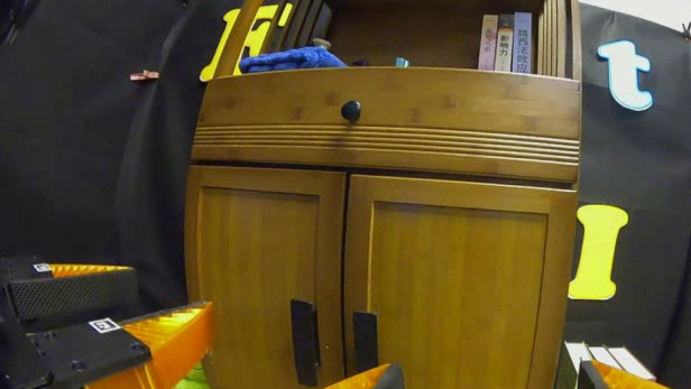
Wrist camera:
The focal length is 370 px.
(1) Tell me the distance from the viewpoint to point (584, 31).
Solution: 34.2 inches
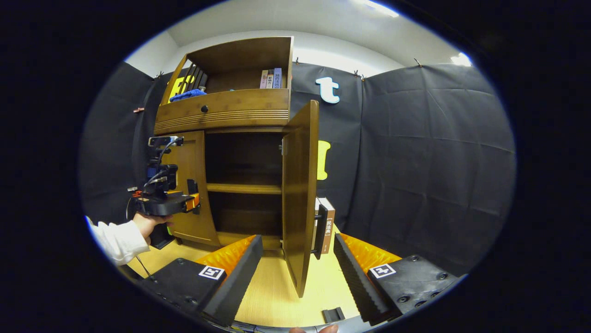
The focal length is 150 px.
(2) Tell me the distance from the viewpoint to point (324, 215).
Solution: 9.6 inches
